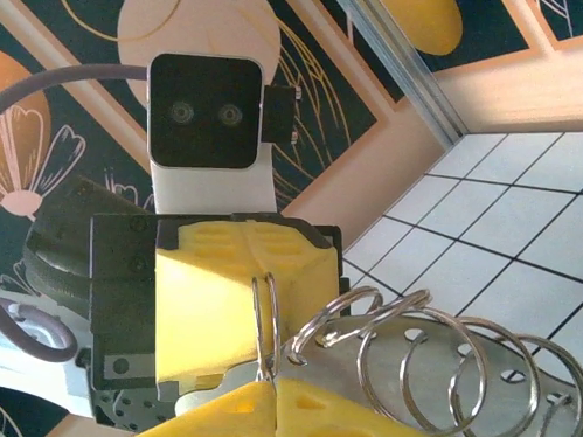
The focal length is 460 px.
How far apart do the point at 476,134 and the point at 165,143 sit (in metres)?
0.710

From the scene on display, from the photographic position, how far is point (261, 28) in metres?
0.748

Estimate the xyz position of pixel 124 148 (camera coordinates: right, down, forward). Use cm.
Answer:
(-26.4, -10.9, 71.7)

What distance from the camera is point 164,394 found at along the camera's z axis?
0.123m

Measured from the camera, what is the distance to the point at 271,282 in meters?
0.101

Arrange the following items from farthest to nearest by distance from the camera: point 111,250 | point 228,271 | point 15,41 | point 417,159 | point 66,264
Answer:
1. point 417,159
2. point 15,41
3. point 66,264
4. point 111,250
5. point 228,271

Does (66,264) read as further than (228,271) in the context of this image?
Yes

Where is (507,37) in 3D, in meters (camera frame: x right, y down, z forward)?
(0.276, -0.230, 0.611)

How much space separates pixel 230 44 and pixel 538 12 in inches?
16.75

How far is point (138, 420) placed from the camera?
27.0 cm

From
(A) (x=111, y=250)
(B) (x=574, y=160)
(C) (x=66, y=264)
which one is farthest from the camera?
(B) (x=574, y=160)

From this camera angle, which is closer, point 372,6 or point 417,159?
point 372,6

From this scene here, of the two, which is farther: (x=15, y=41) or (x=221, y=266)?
(x=15, y=41)

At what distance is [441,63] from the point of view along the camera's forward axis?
2.497ft

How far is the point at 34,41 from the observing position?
0.659 meters

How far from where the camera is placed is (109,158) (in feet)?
2.340

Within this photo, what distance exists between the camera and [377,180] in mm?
839

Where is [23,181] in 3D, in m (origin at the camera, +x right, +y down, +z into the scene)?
(-0.410, -0.056, 0.684)

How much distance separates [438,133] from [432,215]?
9.27 inches

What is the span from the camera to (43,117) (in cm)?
67.8

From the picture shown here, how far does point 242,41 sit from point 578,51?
1.509ft

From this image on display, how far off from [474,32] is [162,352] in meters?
0.669
